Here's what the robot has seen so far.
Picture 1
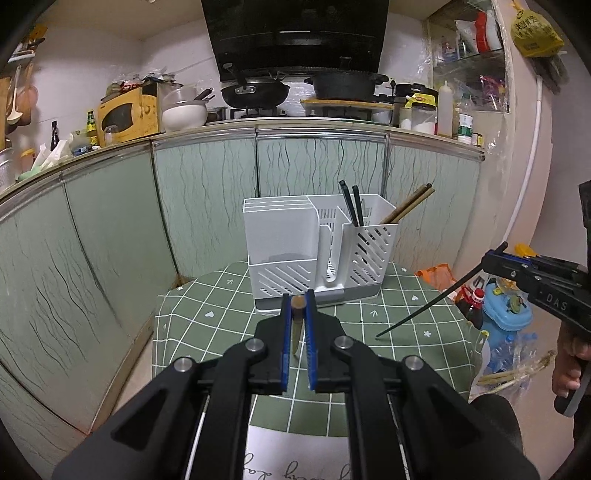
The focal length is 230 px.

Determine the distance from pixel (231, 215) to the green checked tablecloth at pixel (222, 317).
56.3 cm

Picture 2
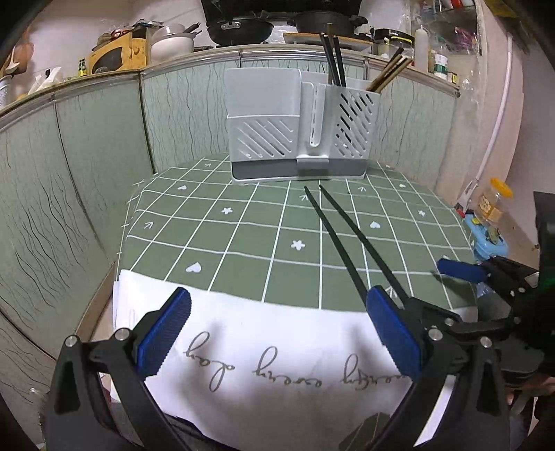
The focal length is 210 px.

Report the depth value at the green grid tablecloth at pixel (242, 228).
24.8 cm

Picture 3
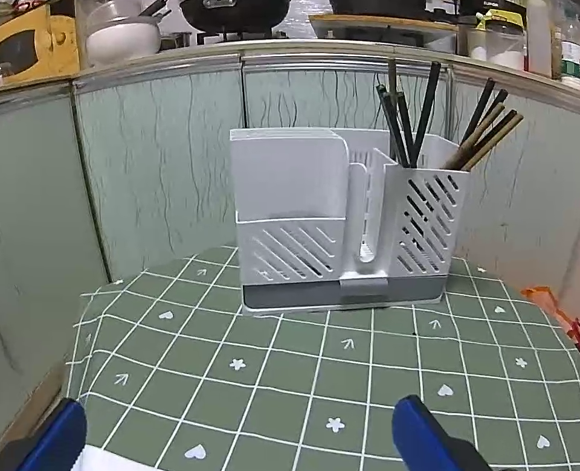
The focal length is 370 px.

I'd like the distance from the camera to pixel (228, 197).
89.8 cm

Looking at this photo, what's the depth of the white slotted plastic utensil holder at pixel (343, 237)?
36.6 cm

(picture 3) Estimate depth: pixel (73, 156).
85.6 cm

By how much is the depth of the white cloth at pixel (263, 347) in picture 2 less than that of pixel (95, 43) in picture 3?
60.8 cm

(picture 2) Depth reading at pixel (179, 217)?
26.4 cm

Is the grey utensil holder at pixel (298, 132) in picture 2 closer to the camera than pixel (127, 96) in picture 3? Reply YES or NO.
YES

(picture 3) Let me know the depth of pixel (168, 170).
88.5 cm

